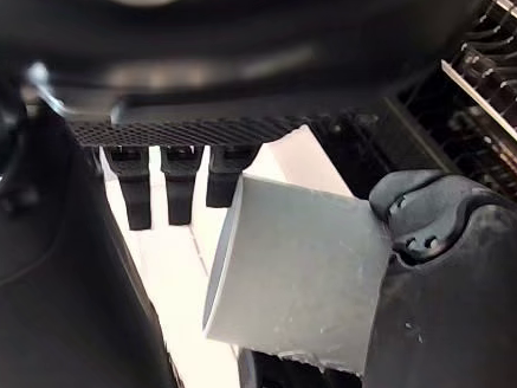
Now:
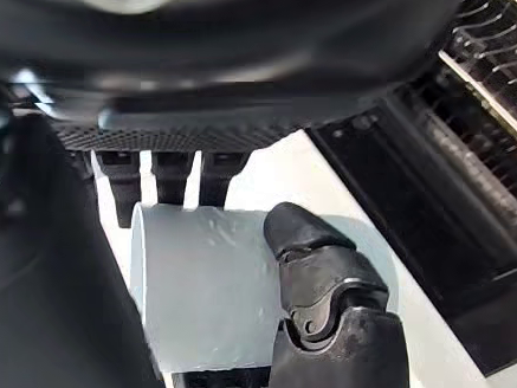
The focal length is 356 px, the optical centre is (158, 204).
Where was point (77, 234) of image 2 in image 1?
on the gripper
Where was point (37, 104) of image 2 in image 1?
moved
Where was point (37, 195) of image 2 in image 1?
on the gripper
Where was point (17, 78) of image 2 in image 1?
moved
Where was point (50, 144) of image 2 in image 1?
on the gripper
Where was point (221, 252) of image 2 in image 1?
hidden
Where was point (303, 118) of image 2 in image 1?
on the gripper
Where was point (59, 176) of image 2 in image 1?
on the gripper
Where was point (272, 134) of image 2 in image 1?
on the gripper
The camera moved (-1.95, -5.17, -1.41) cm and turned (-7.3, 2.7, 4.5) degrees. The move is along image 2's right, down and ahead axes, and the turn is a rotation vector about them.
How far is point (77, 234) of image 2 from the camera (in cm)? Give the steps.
Match in image 1: it moves with the camera, so can't triangulate
Depth ≈ 6.1 cm
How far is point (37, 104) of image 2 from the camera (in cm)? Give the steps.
Match in image 1: it moved, so can't triangulate
Depth ≈ 5.8 cm
